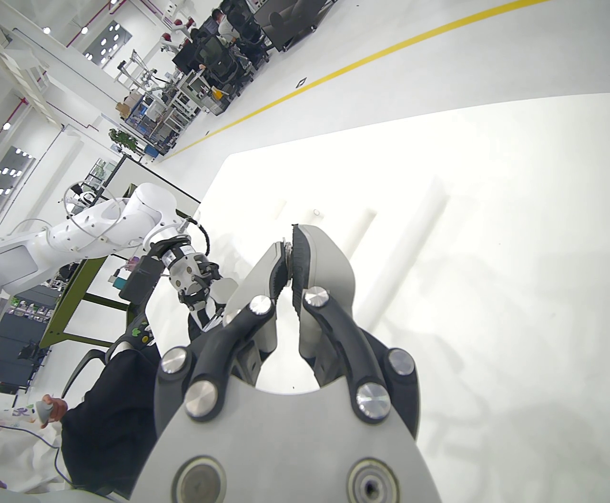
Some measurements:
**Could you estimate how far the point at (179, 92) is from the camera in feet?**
14.6

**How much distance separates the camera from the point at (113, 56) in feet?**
15.4

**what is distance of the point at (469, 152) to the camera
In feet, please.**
0.8

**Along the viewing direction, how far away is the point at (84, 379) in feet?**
8.3

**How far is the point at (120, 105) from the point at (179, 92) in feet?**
5.1

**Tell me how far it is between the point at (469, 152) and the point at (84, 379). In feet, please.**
12.9

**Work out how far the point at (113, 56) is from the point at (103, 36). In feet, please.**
1.4

